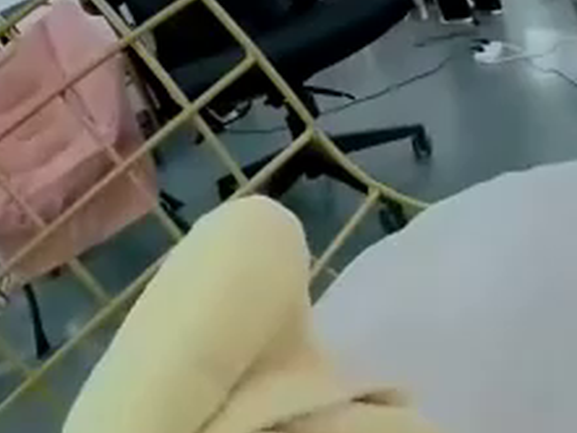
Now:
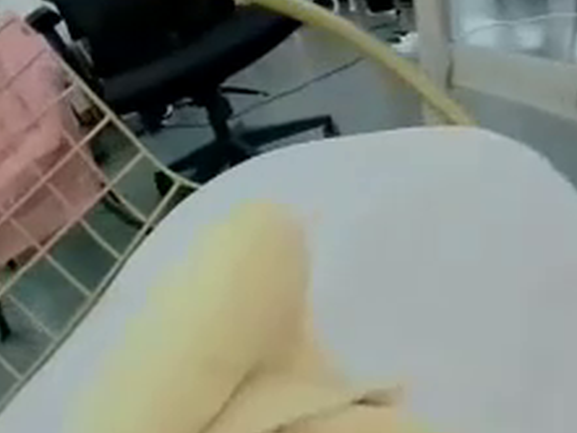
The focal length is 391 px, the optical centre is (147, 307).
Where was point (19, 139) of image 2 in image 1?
[71, 136]
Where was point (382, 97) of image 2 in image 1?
[470, 109]
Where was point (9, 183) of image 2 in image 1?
[56, 183]
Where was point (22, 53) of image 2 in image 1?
[77, 44]
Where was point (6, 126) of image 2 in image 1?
[57, 121]
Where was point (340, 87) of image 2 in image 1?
[422, 96]
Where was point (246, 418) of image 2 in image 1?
moved
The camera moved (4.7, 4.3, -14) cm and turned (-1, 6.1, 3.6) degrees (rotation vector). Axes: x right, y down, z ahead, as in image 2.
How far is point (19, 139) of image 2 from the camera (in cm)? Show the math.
Same point in image 1: (71, 136)
Lens distortion: too large to triangulate
Depth ≈ 128.3 cm
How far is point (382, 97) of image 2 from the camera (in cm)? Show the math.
Same point in image 1: (470, 109)
Lens distortion: too large to triangulate
Depth ≈ 127.8 cm
